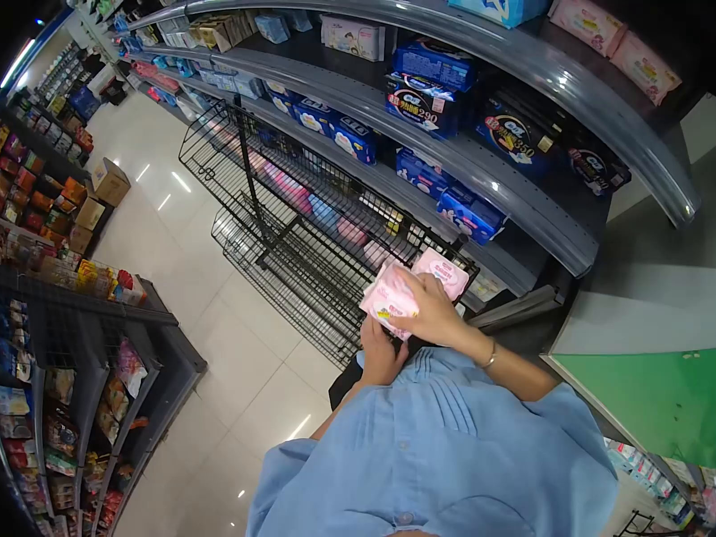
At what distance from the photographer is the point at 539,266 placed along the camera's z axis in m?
0.589

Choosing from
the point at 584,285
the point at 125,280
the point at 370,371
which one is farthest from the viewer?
the point at 125,280

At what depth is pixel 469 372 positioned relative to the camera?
1.193ft

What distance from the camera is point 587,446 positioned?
0.141m

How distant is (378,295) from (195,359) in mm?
1432

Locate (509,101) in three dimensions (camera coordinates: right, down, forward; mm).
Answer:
(238, -273, 332)

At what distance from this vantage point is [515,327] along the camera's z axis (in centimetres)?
91.4

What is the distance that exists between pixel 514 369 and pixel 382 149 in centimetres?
58.4

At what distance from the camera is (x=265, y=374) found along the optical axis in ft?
4.460

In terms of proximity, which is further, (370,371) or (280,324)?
(280,324)

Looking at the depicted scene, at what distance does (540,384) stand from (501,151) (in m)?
0.392

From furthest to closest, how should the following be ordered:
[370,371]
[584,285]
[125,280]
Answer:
[125,280]
[584,285]
[370,371]

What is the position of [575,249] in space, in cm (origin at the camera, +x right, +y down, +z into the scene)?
(37.2, -3.8, 36.4)

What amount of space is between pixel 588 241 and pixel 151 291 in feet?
7.155

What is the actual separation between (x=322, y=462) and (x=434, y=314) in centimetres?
25.5

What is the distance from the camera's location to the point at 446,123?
38.7 centimetres

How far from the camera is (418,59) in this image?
318mm

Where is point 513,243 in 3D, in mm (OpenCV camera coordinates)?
(380, -65, 597)

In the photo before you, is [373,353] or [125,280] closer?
[373,353]

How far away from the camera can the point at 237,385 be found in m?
1.366

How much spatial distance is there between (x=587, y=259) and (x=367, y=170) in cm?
56.8

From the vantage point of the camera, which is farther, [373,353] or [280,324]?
[280,324]

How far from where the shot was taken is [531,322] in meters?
0.837
